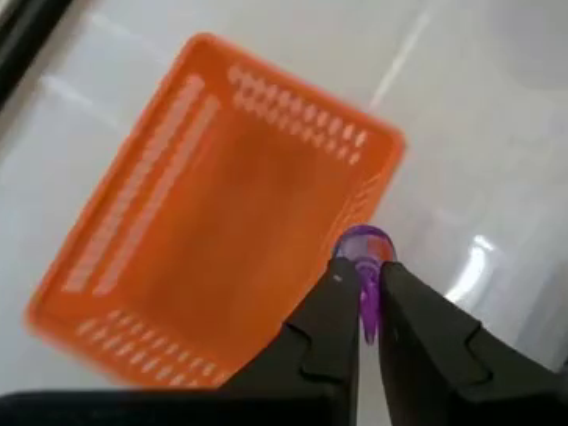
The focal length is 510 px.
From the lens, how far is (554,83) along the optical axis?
27.6 cm

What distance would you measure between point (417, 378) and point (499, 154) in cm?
23.4

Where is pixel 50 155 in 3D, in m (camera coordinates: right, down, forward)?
(-0.134, -0.033, 0.301)

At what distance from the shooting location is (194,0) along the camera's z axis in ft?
1.00

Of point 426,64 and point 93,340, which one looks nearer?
point 93,340

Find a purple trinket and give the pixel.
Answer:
(363, 249)

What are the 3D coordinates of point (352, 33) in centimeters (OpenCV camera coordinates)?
(4.1, -10.5, 29.2)

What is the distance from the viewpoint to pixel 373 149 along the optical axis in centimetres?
24.2

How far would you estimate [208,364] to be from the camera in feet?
0.88

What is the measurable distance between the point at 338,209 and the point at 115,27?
0.17 metres

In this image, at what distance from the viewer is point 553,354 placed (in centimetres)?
26.0

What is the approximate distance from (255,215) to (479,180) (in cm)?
12.6

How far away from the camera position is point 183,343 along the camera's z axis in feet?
0.90

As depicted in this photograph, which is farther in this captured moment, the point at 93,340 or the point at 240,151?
the point at 240,151

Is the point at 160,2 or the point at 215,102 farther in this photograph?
the point at 160,2

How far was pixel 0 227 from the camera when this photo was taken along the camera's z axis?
0.30 meters

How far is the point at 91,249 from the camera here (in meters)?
0.25

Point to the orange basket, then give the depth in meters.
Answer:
(216, 215), 0.284 meters

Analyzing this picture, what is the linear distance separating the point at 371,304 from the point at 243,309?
7.55 inches
